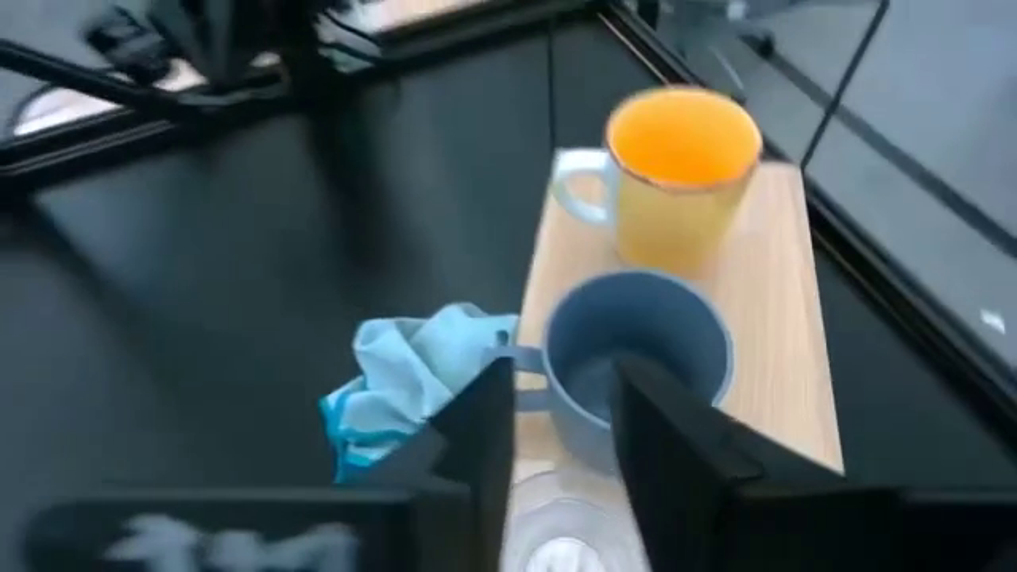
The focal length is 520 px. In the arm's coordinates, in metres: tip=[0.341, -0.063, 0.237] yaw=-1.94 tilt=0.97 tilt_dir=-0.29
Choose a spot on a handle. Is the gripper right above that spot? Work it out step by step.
Handle: pixel (577, 161)
Where the gripper would land: (576, 538)
Error right in the picture: about 0.016 m
Error up in the picture: about 0.199 m
Picture right, in the arm's axes = (cos(yaw), sin(yaw)) = (cos(-1.94), sin(-1.94)) = (-0.361, -0.933)
Picture up, in the arm's axes = (-sin(yaw), cos(yaw)) = (0.933, -0.361)
Move = error right * picture right + error up * picture up = 0.016 * (-0.361, -0.933) + 0.199 * (0.933, -0.361) = (0.180, -0.087) m
New position = tip + move = (0.341, -0.063) + (0.180, -0.087) = (0.521, -0.150) m
Distance to move = sqrt(0.180^2 + (-0.087)^2) = 0.200 m
Lined up (within 0.02 m)? 0.200 >= 0.02, so no
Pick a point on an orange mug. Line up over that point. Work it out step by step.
Orange mug: pixel (672, 167)
Where the gripper would land: (576, 538)
Error right in the picture: about 0.079 m
Error up in the picture: about 0.206 m
Picture right, in the arm's axes = (cos(yaw), sin(yaw)) = (cos(-1.94), sin(-1.94)) = (-0.361, -0.933)
Picture up, in the arm's axes = (-sin(yaw), cos(yaw)) = (0.933, -0.361)
Move = error right * picture right + error up * picture up = 0.079 * (-0.361, -0.933) + 0.206 * (0.933, -0.361) = (0.164, -0.148) m
New position = tip + move = (0.341, -0.063) + (0.164, -0.148) = (0.505, -0.211) m
Distance to move = sqrt(0.164^2 + (-0.148)^2) = 0.221 m
Lined up already (within 0.02 m)? 0.221 >= 0.02, so no
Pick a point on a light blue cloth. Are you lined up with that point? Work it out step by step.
Light blue cloth: pixel (421, 356)
Where the gripper would land: (576, 538)
Error right in the picture: about -0.100 m
Error up in the picture: about 0.119 m
Picture right, in the arm's axes = (cos(yaw), sin(yaw)) = (cos(-1.94), sin(-1.94)) = (-0.361, -0.933)
Picture up, in the arm's axes = (-sin(yaw), cos(yaw)) = (0.933, -0.361)
Move = error right * picture right + error up * picture up = -0.100 * (-0.361, -0.933) + 0.119 * (0.933, -0.361) = (0.147, 0.050) m
New position = tip + move = (0.341, -0.063) + (0.147, 0.050) = (0.488, -0.013) m
Distance to move = sqrt(0.147^2 + 0.050^2) = 0.155 m
Lined up (within 0.02 m)? 0.155 >= 0.02, so no
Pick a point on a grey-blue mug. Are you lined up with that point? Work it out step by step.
Grey-blue mug: pixel (633, 310)
Where the gripper would land: (576, 538)
Error right in the picture: about 0.039 m
Error up in the picture: about 0.102 m
Picture right, in the arm's axes = (cos(yaw), sin(yaw)) = (cos(-1.94), sin(-1.94)) = (-0.361, -0.933)
Picture up, in the arm's axes = (-sin(yaw), cos(yaw)) = (0.933, -0.361)
Move = error right * picture right + error up * picture up = 0.039 * (-0.361, -0.933) + 0.102 * (0.933, -0.361) = (0.081, -0.073) m
New position = tip + move = (0.341, -0.063) + (0.081, -0.073) = (0.422, -0.136) m
Distance to move = sqrt(0.081^2 + (-0.073)^2) = 0.109 m
Lined up (within 0.02 m)? 0.109 >= 0.02, so no
